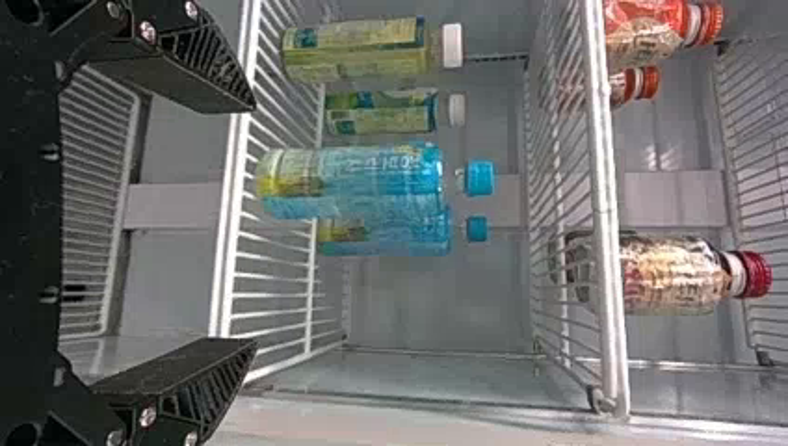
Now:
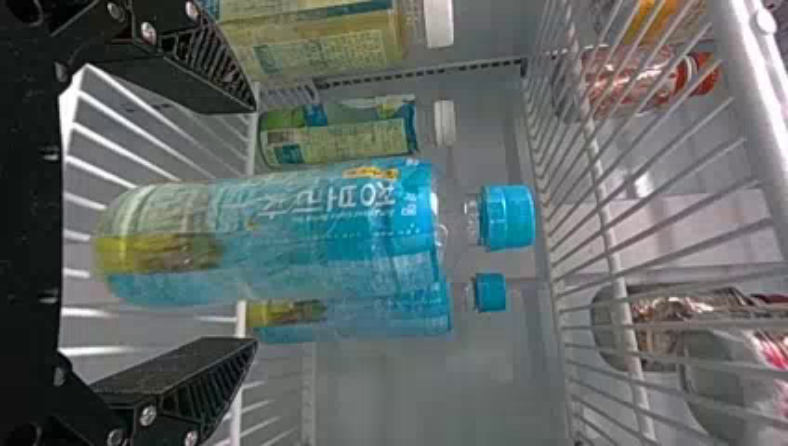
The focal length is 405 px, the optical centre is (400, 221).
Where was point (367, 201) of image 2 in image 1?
[404, 165]
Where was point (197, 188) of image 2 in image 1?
[311, 153]
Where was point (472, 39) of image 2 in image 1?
[486, 39]
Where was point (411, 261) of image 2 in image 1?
[426, 198]
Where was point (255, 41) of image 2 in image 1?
[337, 61]
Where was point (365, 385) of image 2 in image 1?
[387, 298]
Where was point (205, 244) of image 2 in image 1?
[317, 183]
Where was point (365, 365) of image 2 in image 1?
[388, 283]
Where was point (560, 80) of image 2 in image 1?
[543, 80]
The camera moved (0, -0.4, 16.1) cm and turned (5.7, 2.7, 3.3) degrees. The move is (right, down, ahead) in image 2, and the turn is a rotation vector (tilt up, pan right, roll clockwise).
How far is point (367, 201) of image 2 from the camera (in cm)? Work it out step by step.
In image 1: (404, 165)
Lens distortion: small
Corrected for the turn = (404, 165) rotated by (-5.7, -2.7, -3.3) degrees = (383, 206)
Disparity in x = 383 - 367 = 16 px
Pixels from centre = 383 - 400 = -17 px
Depth = (focal length × move right - pixels from centre × move ahead) / disparity = (405 × 0 - (-17) × 16.1) / 16 = (0 - (-273.7)) / 16 = 273.7 / 16 = 17.1 cm
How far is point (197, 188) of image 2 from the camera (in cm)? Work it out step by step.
In image 1: (311, 153)
Lens distortion: small
Corrected for the turn = (311, 153) rotated by (-5.7, -2.7, -3.3) degrees = (289, 199)
Disparity in x = 289 - 197 = 92 px
Pixels from centre = 289 - 400 = -111 px
Depth = (focal length × move right - pixels from centre × move ahead) / disparity = (405 × 0 - (-111) × 16.1) / 92 = (0 - (-1787.1)) / 92 = 1787.1 / 92 = 19.4 cm
